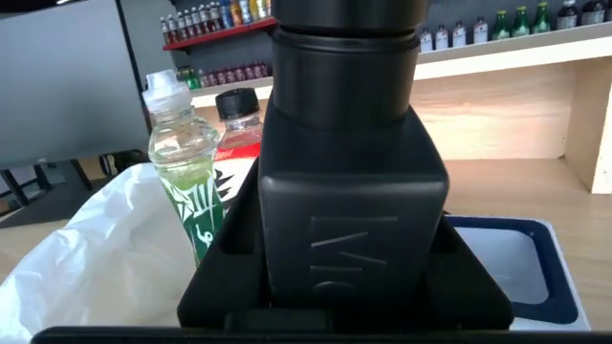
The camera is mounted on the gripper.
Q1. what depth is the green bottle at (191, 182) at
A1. 11.6 inches.

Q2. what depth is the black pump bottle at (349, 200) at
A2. 2.3 inches.

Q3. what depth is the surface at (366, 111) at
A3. 2.6 inches.

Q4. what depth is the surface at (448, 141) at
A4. 20.6 inches.

